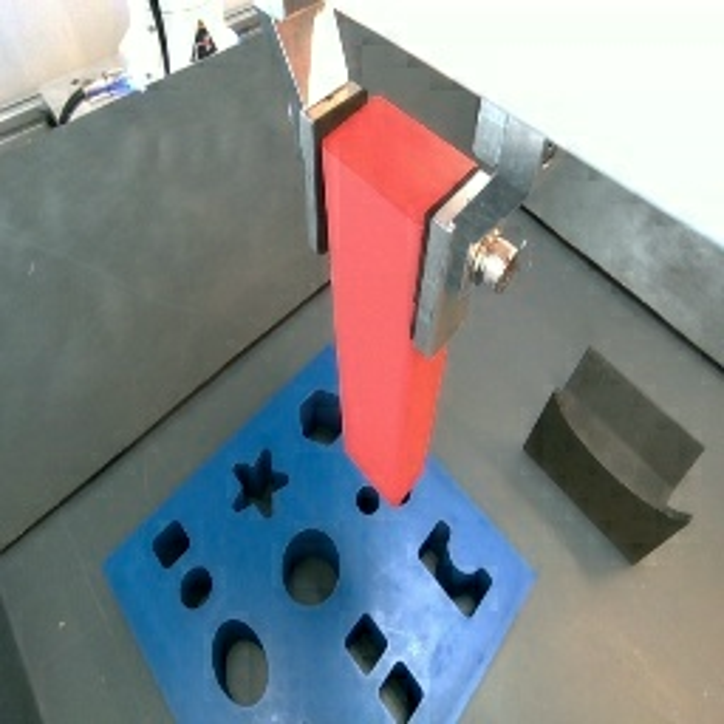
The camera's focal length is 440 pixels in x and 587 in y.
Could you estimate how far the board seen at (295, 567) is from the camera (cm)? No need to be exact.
It's about 36 centimetres away.
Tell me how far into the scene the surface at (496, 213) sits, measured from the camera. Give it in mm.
About 107 millimetres from the camera.
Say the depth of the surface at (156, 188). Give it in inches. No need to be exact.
That's 16 inches.
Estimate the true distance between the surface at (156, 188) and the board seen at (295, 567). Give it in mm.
It's about 286 millimetres.
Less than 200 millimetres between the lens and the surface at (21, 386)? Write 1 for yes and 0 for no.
0
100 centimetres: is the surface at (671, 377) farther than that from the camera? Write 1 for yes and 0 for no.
0
